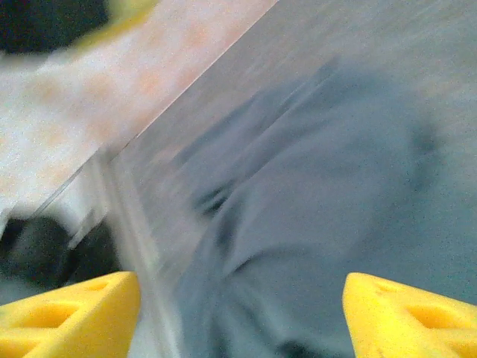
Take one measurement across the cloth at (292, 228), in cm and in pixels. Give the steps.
True size ≈ 29.5 cm
Edges: (186, 270), (439, 170)
Size in pixels = sqrt((439 - 186)^2 + (270 - 170)^2) = 272 px
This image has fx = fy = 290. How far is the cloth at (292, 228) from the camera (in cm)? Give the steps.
Depth = focal length * true size / size in pixels = 290 * 29.5 / 272 = 31.5 cm
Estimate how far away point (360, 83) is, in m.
0.362
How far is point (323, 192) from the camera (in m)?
0.309
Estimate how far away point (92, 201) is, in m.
0.548
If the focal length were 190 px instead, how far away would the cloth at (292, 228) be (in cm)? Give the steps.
Depth = focal length * true size / size in pixels = 190 * 29.5 / 272 = 20.6 cm
